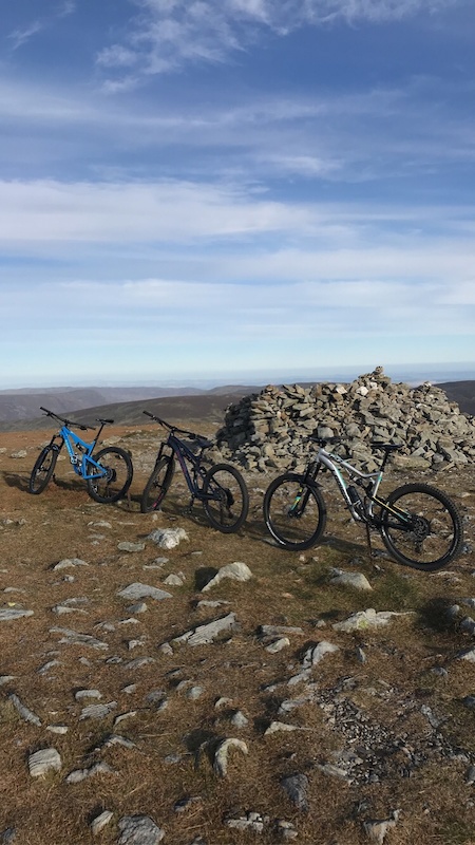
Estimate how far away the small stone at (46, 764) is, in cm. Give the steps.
Edge pixels: (28, 767), (60, 756)
Physical size ≈ 24.3 cm
Size in the image = sqrt((60 - 28)^2 + (767 - 756)^2) = 34 px
Focal length ≈ 590 px
Depth = focal length * physical size / size in the image = 590 * 24.3 / 34 = 421.7 cm
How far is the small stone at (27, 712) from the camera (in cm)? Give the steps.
Edge pixels: (9, 696), (39, 727)
Physical size ≈ 35.5 cm
Size in the image = sqrt((39 - 9)^2 + (727 - 696)^2) = 43 px
Depth = focal length * physical size / size in the image = 590 * 35.5 / 43 = 487.1 cm
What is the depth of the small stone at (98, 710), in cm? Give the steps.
Edge pixels: (80, 712), (115, 708)
Physical size ≈ 29.2 cm
Size in the image = sqrt((115 - 80)^2 + (712 - 708)^2) = 35 px
Depth = focal length * physical size / size in the image = 590 * 29.2 / 35 = 492.2 cm
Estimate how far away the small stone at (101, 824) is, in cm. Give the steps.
Edge pixels: (91, 832), (112, 812)
Physical size ≈ 18.1 cm
Size in the image = sqrt((112 - 91)^2 + (832 - 812)^2) = 29 px
Depth = focal length * physical size / size in the image = 590 * 18.1 / 29 = 368.2 cm
